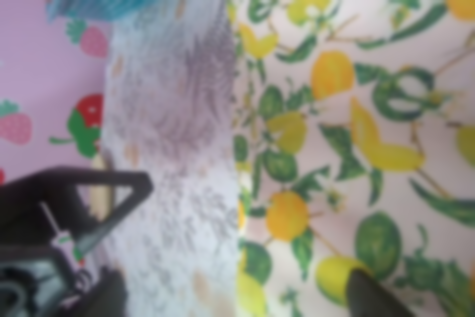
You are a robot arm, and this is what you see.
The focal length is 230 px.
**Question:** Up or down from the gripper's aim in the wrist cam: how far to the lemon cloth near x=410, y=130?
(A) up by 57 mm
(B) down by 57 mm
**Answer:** A

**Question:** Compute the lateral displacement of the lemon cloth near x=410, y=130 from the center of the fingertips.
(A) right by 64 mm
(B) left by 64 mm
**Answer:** A

